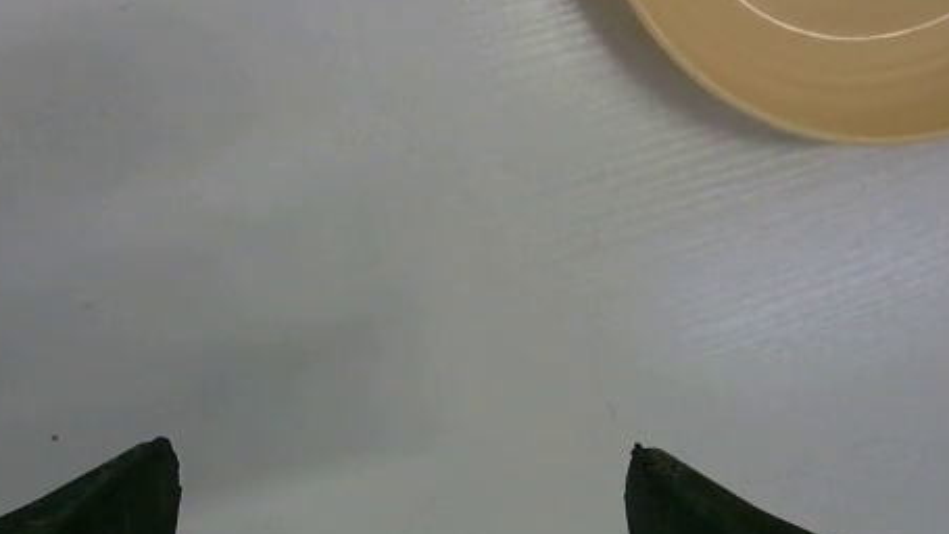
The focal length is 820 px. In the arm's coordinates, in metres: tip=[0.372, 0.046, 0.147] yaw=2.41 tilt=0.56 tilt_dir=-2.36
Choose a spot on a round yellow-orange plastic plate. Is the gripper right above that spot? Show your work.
Round yellow-orange plastic plate: at (879, 3)
Where the gripper would land: (409, 295)
Offset right in the image ≈ 0.145 m
Offset up in the image ≈ 0.090 m
Image right, in the arm's axes = (cos(yaw), sin(yaw)) = (cos(2.41), sin(2.41)) = (-0.744, 0.668)
Image up, in the arm's axes = (-sin(yaw), cos(yaw)) = (-0.668, -0.744)
Move = offset right × image right + offset up × image up = 0.145 × (-0.744, 0.668) + 0.090 × (-0.668, -0.744) = (-0.168, 0.030) m
Goal = tip + move = (0.372, 0.046) + (-0.168, 0.030) = (0.204, 0.076) m
Distance to move = √((-0.168)² + 0.030²) = 0.171 m
Lined up (within 0.02 m)? 0.171 ≥ 0.02, so no
